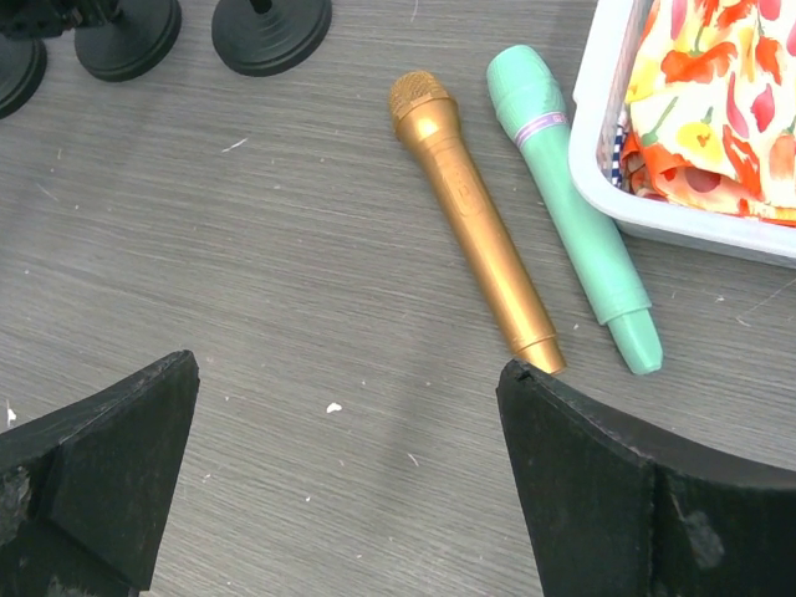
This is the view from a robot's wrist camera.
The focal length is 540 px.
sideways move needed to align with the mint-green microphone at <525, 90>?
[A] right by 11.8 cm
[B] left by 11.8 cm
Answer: A
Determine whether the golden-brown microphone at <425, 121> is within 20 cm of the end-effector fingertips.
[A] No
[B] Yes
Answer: A
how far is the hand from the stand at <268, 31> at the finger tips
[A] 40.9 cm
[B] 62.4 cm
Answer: A
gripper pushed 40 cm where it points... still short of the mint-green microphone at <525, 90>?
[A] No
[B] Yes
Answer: A
